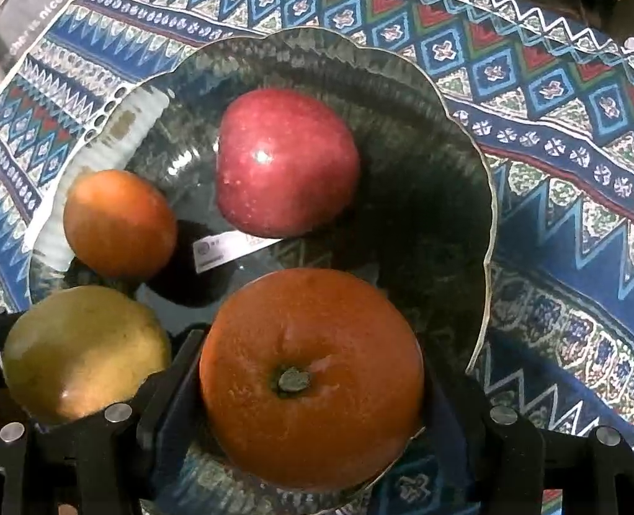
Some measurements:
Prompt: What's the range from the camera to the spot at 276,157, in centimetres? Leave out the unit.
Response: 14.7

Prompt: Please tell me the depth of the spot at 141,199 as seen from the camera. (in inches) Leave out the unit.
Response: 7.0

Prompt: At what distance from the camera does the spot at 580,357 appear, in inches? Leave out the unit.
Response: 5.1

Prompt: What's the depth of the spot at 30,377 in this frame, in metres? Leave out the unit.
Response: 0.116

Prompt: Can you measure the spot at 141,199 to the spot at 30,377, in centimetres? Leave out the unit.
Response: 10.2

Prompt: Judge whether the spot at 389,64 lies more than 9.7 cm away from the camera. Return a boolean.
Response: True

